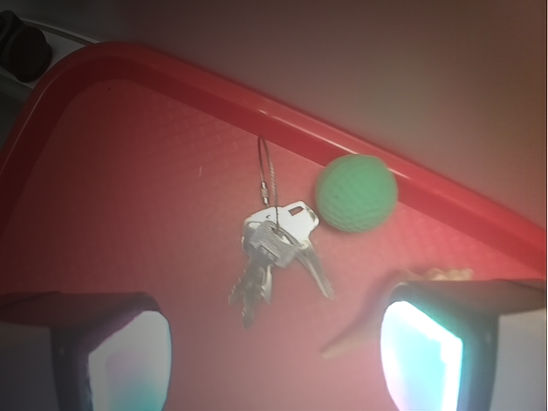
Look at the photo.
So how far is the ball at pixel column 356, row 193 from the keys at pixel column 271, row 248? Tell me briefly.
Estimated: 5.4 centimetres.
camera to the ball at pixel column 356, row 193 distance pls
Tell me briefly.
It's about 13.8 centimetres away.
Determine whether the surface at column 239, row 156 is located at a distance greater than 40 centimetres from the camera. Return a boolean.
false
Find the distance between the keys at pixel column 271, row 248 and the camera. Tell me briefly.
Somewhere near 15.7 centimetres.
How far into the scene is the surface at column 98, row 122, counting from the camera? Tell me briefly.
Looks like 17.9 centimetres.
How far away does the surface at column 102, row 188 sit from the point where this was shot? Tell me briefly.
Close to 17.3 centimetres.
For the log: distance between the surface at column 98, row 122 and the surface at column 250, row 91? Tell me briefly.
About 10.1 centimetres, straight-line.
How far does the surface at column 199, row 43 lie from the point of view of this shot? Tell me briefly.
17.7 centimetres, roughly.
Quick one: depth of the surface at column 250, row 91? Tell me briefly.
Estimated at 16.6 centimetres.
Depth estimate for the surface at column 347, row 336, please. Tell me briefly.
That's 15.9 centimetres.
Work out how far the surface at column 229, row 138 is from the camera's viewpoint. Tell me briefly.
I'd estimate 17.5 centimetres.
